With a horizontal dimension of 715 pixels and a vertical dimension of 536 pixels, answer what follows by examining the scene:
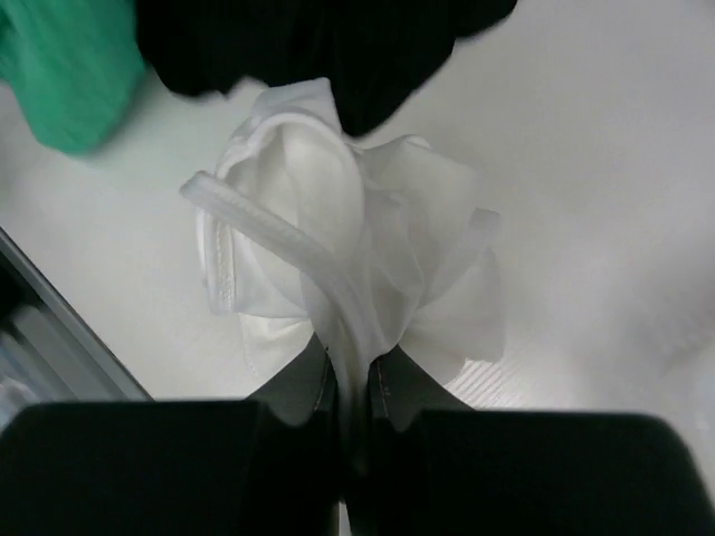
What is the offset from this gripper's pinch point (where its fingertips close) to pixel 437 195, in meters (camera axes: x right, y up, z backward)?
(0.028, 0.044, -0.001)

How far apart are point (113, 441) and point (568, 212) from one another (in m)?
0.33

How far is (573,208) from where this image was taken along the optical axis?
1.021ft

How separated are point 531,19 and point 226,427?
0.39 meters

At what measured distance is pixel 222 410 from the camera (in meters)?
0.03

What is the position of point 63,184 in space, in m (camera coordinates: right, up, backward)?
(-0.245, 0.074, -0.357)

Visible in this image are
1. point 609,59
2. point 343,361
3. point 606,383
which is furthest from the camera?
point 609,59

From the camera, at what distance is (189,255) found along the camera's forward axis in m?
0.34

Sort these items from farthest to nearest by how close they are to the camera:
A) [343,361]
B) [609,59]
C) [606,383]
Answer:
[609,59] > [606,383] > [343,361]

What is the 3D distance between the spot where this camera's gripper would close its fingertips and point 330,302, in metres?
0.05

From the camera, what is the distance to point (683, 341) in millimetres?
295

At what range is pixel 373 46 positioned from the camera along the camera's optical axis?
30.3 cm

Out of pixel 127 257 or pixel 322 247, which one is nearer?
pixel 322 247

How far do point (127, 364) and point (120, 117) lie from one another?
201 millimetres

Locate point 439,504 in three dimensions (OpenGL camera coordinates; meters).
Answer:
(0.006, -0.016, -0.030)

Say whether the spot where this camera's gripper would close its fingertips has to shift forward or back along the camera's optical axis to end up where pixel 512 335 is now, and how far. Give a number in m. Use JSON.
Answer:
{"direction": "forward", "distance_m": 0.157}

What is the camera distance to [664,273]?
0.30 metres

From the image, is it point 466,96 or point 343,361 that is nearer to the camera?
point 343,361

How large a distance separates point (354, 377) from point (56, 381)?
0.34 metres

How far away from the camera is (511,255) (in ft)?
1.02

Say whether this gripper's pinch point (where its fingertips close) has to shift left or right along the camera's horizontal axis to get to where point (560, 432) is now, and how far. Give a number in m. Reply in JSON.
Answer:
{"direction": "right", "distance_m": 0.016}

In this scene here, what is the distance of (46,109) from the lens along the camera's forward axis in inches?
10.69

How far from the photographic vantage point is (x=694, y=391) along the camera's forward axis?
0.29 meters

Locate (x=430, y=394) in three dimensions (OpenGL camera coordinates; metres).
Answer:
(0.013, -0.023, -0.081)

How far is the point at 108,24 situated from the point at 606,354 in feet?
1.26

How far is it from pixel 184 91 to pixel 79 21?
110mm

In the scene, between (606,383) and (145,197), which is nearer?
(606,383)
